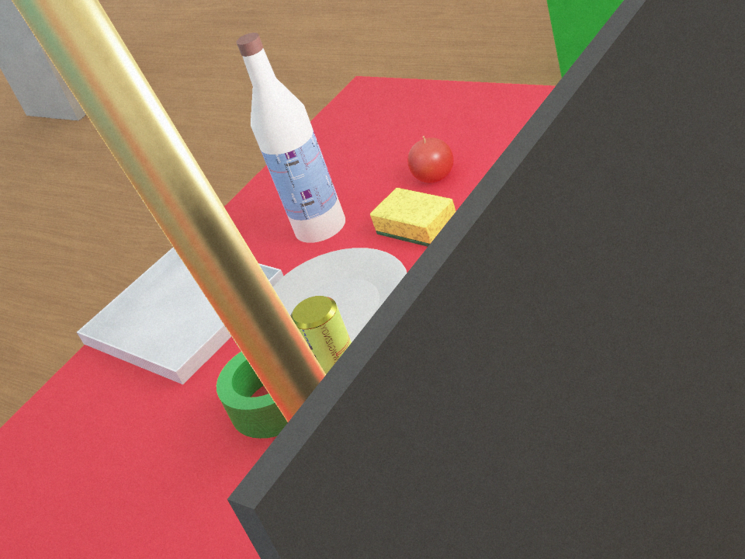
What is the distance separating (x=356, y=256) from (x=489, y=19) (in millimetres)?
2560

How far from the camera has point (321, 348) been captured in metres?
1.128

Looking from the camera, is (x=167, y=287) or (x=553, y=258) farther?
(x=167, y=287)

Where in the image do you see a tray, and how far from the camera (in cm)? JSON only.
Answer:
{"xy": [162, 321], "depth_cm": 142.1}

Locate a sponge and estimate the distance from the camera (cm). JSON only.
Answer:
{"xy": [412, 216], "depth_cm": 138.8}

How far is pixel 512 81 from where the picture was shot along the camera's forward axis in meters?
3.343

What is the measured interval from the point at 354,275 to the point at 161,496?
387 mm

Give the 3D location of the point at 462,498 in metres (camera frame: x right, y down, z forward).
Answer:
(0.065, 0.158, 0.754)

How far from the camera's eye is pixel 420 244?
139.4 centimetres

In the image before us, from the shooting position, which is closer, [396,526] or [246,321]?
[396,526]

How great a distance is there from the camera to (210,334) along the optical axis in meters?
1.368

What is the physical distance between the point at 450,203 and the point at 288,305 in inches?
10.02

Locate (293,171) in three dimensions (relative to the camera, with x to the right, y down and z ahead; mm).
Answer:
(-106, -144, 1399)

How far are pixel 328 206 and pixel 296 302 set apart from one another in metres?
0.160

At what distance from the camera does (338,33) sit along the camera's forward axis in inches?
157.94

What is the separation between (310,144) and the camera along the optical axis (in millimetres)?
1395

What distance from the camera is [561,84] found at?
2.682 ft

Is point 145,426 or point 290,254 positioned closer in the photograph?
point 145,426

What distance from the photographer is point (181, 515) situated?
113.5cm
